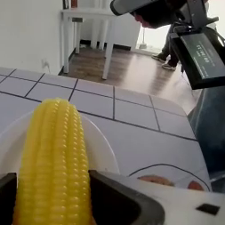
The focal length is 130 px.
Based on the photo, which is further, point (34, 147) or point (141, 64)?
point (141, 64)

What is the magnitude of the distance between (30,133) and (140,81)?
6.362 feet

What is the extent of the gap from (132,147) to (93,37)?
8.670ft

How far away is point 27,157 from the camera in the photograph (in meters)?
0.074

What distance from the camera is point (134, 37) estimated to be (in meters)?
2.635

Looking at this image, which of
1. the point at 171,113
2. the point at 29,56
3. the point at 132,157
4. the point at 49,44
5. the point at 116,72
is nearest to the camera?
the point at 132,157

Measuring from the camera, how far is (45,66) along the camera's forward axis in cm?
96.1

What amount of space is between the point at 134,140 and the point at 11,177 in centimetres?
14.3

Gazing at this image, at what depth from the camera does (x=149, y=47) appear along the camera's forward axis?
2.889 meters

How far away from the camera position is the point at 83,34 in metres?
2.388

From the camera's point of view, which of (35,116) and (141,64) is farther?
(141,64)

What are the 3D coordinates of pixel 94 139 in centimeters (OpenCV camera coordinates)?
(-1.7, 2.7, 13.8)

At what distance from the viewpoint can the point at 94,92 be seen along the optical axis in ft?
0.742

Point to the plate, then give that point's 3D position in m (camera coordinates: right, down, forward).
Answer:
[106,146], at (-0.005, 0.033, 0.134)

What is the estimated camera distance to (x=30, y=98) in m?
0.171

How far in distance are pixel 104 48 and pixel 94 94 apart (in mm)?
2659

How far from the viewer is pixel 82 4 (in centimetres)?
195.8

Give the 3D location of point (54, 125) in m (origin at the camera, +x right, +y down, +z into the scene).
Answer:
(-0.041, 0.010, 0.092)

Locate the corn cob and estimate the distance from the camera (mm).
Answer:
(50, 204), 55 mm
